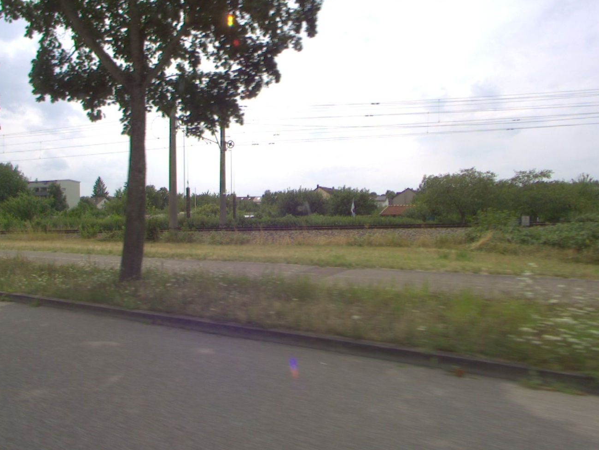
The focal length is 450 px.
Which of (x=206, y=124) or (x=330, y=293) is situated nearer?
(x=330, y=293)

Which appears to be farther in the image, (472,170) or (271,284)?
(472,170)

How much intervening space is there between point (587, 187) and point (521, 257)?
28.3m

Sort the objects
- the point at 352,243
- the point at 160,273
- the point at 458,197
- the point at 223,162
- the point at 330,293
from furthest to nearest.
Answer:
the point at 458,197 → the point at 223,162 → the point at 352,243 → the point at 160,273 → the point at 330,293

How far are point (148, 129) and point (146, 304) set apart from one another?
3.67 m

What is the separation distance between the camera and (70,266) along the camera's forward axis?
12077 millimetres

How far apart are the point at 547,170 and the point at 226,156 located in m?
28.1

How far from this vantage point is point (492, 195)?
131 ft

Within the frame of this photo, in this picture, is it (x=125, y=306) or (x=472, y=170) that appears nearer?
(x=125, y=306)

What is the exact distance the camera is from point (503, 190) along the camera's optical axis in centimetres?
4215

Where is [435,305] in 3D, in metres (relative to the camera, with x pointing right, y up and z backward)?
(1.94, -1.11, -6.68)

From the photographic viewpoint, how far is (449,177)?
40.8 m

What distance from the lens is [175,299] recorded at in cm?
737

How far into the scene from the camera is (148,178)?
9.19 metres

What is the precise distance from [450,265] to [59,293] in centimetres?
959

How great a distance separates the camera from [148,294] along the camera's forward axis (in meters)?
7.48

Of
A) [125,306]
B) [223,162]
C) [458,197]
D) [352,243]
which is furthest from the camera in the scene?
[458,197]

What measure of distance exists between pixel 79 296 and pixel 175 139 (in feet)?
57.7

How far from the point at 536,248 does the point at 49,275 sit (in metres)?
16.6

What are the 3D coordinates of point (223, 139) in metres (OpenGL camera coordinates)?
(-5.59, 6.01, -32.57)

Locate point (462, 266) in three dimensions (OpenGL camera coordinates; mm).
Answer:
(4563, -1105, -13095)

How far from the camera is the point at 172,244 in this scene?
22780 millimetres

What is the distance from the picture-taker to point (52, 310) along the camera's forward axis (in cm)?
757
